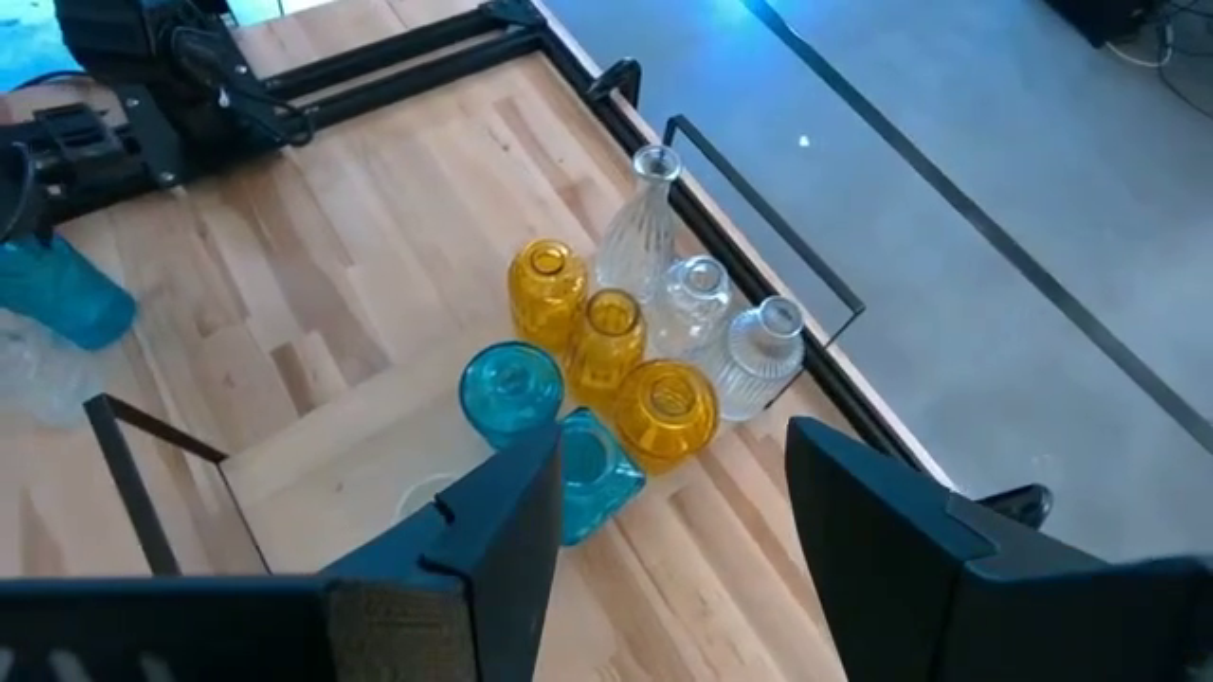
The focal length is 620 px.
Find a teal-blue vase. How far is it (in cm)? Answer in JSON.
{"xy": [57, 290], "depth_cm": 46.7}
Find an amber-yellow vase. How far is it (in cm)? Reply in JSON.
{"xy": [668, 413], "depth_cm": 39.8}
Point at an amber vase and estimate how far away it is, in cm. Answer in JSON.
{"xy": [603, 357], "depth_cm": 42.1}
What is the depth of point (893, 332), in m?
1.611
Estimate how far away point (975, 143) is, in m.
1.957
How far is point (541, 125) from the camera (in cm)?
68.4
